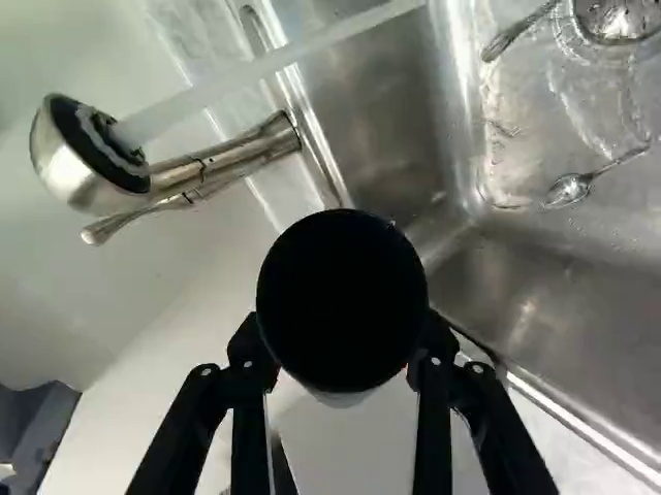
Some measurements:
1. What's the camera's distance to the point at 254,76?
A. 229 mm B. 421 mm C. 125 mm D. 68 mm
C. 125 mm
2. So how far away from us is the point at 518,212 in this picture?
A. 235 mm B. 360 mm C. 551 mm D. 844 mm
B. 360 mm
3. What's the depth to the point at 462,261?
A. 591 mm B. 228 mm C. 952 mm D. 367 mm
D. 367 mm
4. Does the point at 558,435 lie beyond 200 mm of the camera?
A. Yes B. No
A. Yes
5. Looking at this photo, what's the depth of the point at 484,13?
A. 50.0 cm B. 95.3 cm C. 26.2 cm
C. 26.2 cm
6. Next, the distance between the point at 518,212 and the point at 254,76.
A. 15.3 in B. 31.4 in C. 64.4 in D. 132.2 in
A. 15.3 in
